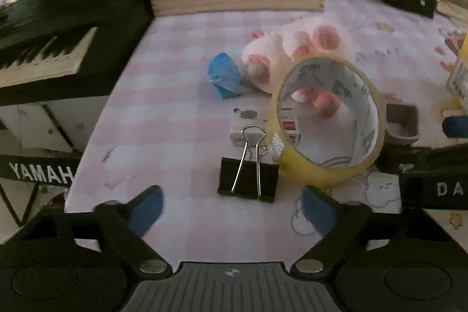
If the yellow tape roll is towed to the right on screen, is it being pulled toward the black binder clip? Answer: no
If I push the yellow tape roll from its right side, will it move away from the centre or toward the centre of the photo? Answer: toward the centre
